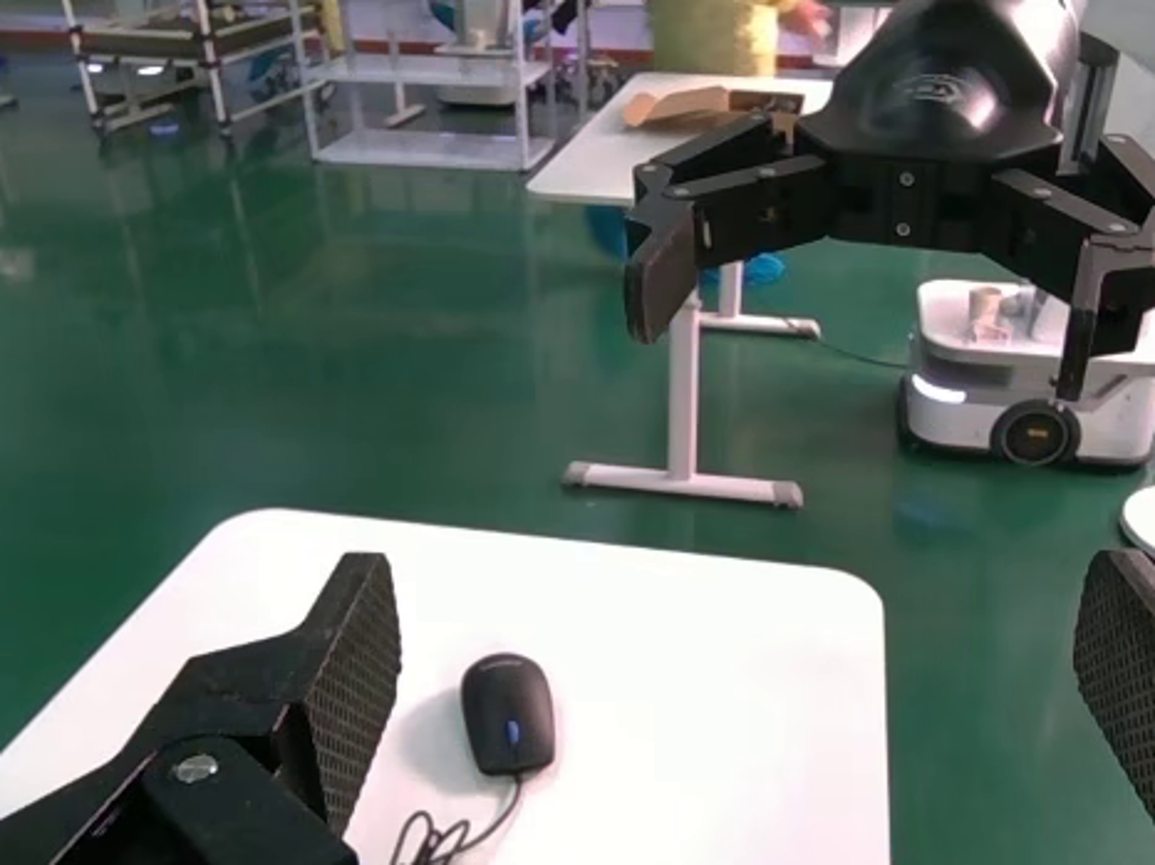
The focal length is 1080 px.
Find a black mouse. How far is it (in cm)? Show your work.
Location: (509, 720)
Edge pixels: (501, 653), (514, 773)
Span in the image = √((514 − 501)² + (773 − 653)²) = 121 px
True span ≈ 7.7 cm
Depth = focal length × true span ÷ span in the image = 1080 × 7.7 ÷ 121 = 68.7 cm
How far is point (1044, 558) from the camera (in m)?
2.11
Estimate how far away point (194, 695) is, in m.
0.12
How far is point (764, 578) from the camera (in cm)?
88.8
